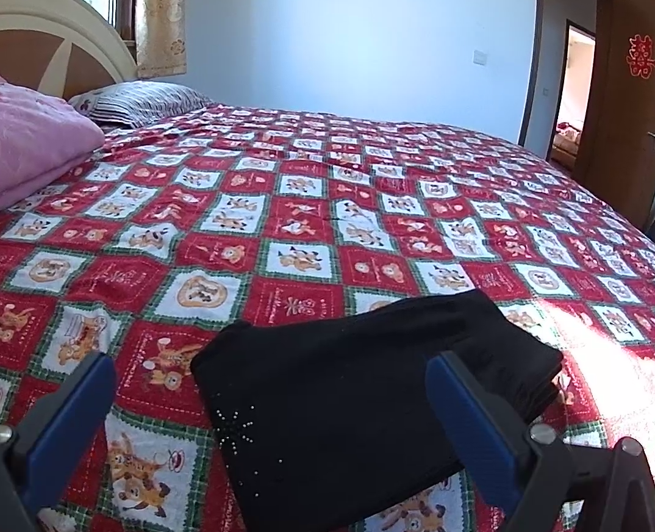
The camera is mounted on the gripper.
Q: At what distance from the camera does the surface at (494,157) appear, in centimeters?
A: about 122.0 cm
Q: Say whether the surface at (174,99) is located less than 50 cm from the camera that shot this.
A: no
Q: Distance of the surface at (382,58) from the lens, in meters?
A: about 2.157 m
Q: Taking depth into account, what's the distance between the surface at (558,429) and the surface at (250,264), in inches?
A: about 14.5 in
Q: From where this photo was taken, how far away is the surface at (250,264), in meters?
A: about 0.416 m
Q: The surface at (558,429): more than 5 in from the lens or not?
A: yes
